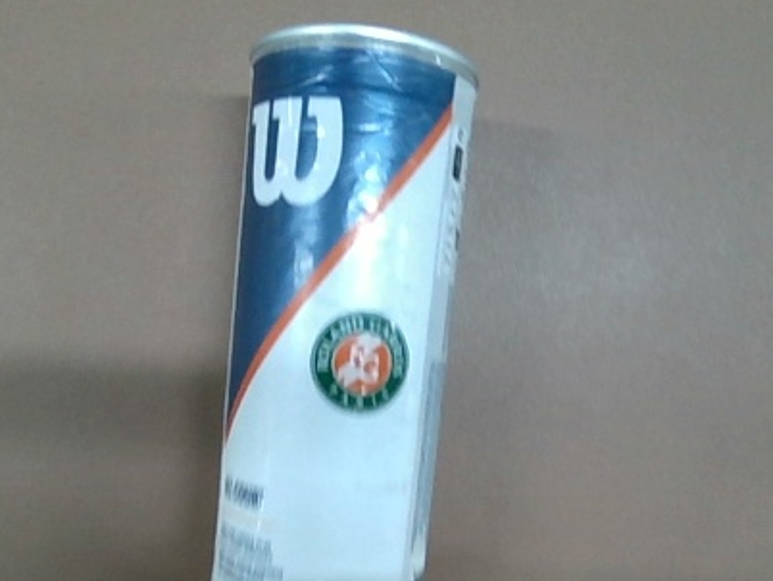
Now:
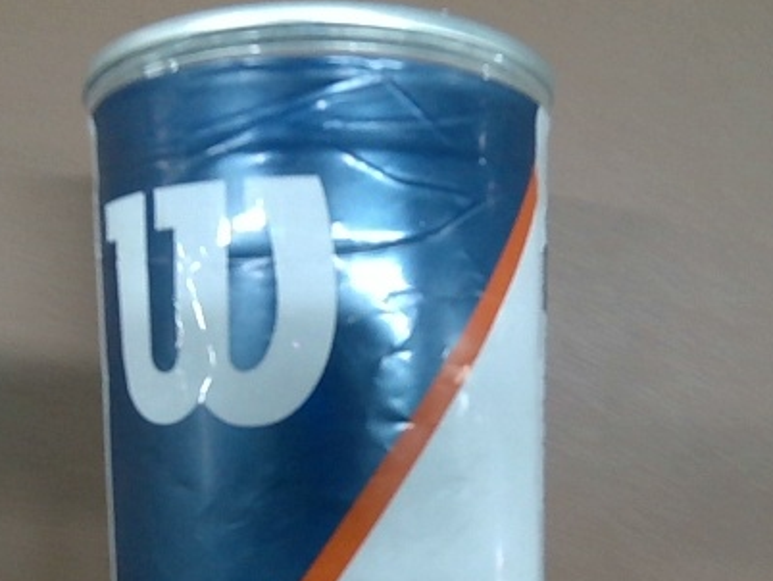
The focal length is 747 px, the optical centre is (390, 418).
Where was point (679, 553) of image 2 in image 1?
[518, 332]
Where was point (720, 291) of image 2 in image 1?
[540, 167]
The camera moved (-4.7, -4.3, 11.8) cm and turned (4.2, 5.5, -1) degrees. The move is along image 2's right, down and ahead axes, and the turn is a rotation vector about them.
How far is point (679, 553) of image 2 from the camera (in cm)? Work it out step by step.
In image 1: (518, 332)
Lens distortion: small
Corrected for the turn = (518, 332) rotated by (-4.2, -5.5, 1) degrees = (446, 389)
Parallax in x = 446 - 679 = -233 px
Pixels from centre = 446 - 390 = 56 px
Depth = (focal length × move right - pixels from centre × move ahead) / parallax = (747 × (-4.7) - 56 × 11.8) / (-233) = (-3510.9 - 660.8) / (-233) = -4171.7 / (-233) = 17.9 cm
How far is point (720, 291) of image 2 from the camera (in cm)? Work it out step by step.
In image 1: (540, 167)
Lens distortion: small
Corrected for the turn = (540, 167) rotated by (-4.2, -5.5, 1) degrees = (468, 232)
Parallax in x = 468 - 720 = -252 px
Pixels from centre = 468 - 390 = 78 px
Depth = (focal length × move right - pixels from centre × move ahead) / parallax = (747 × (-4.7) - 78 × 11.8) / (-252) = (-3510.9 - 920.4) / (-252) = -4431.3 / (-252) = 17.6 cm
